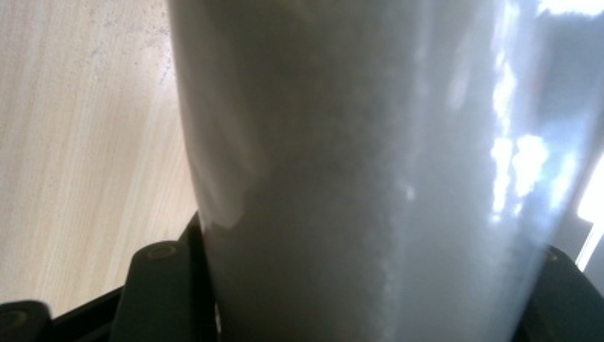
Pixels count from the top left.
Checking pixel (61, 68) against pixel (97, 170), the one with less depth is pixel (61, 68).
The estimated distance from pixel (61, 68) to pixel (97, 170) is 0.066m.
The straight-line distance between pixel (15, 244) and pixel (52, 241) is 0.021m.
The range from the camera to pixel (15, 244) is 0.163m.
